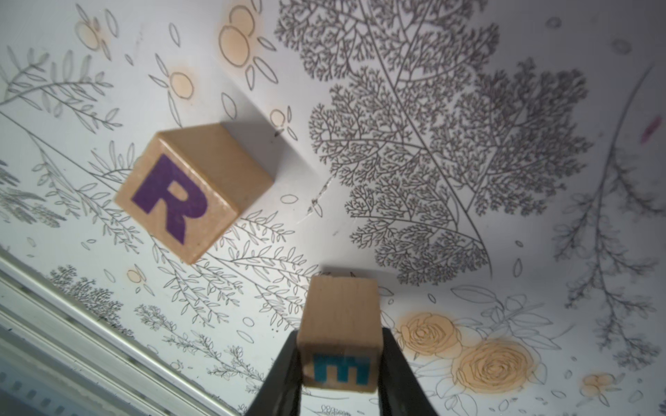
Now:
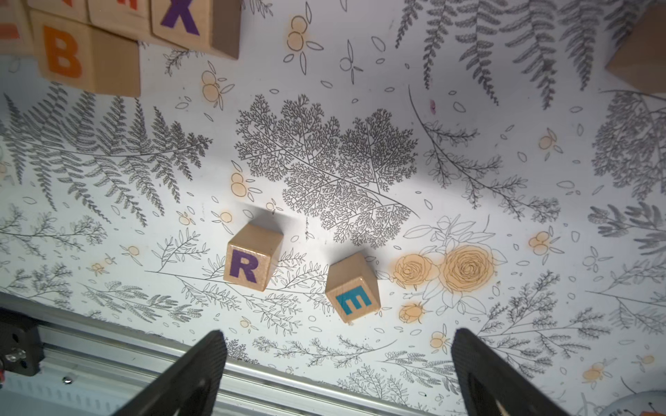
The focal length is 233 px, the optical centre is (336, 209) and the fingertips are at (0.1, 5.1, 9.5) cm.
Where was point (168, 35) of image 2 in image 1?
out of view
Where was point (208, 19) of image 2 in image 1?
out of view
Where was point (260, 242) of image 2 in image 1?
[229, 174]
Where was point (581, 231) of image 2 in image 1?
[646, 395]
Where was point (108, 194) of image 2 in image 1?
out of view
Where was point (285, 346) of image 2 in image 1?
[187, 336]
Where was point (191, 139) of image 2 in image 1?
out of view
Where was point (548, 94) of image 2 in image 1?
out of view
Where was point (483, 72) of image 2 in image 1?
out of view
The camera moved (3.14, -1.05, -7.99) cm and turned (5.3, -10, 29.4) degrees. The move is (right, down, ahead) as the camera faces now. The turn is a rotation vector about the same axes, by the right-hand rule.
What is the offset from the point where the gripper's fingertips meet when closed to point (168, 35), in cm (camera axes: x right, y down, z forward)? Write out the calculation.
Same point in image 1: out of view, so can't triangulate
Depth by eye ≈ 11.5 cm
Right of the camera ≈ -8.3 cm
Down from the camera ≈ -8.0 cm
From the fingertips = (right, down, depth) - fingertips = (-8.3, -8.0, 11.5) - (0.1, 5.1, 9.5) = (-8.4, -13.1, 2.0) cm
Would closing now pinch that exact spot? no
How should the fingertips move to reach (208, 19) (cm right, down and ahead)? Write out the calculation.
Same point in image 1: out of view, so can't triangulate
Depth by eye ≈ 11.1 cm
Right of the camera ≈ -6.1 cm
Down from the camera ≈ -8.4 cm
From the fingertips = (right, down, depth) - fingertips = (-6.1, -8.4, 11.1) - (0.1, 5.1, 9.5) = (-6.2, -13.5, 1.6) cm
Would closing now pinch that exact spot? no
